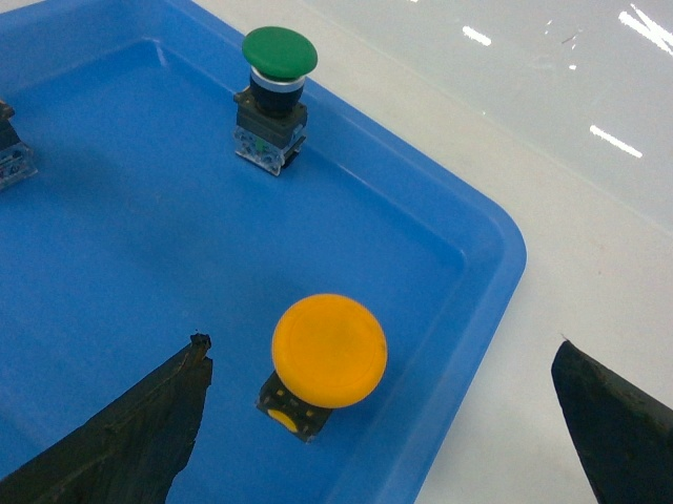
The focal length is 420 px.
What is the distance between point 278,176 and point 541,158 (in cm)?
23.2

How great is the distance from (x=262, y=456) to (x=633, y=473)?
0.479 feet

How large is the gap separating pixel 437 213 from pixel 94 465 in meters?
0.239

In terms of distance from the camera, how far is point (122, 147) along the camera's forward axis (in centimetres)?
25.3

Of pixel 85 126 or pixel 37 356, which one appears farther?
pixel 85 126

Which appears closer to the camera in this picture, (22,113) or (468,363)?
(468,363)

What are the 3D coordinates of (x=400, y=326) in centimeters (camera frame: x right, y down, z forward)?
(3.2, 3.6, 23.7)

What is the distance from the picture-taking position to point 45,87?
0.262 metres

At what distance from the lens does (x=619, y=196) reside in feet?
1.169

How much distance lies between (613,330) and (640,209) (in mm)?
139

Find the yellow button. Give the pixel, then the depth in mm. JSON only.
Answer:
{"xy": [327, 358], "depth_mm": 135}

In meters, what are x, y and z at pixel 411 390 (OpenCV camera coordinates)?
(0.033, 0.062, 0.202)

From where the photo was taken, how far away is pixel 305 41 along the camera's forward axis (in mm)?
218

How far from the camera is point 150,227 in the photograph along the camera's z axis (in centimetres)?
23.0

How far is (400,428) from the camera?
183 millimetres

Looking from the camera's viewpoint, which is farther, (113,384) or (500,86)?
(500,86)

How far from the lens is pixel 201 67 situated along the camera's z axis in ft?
0.989

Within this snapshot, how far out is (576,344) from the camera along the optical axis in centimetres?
26.2
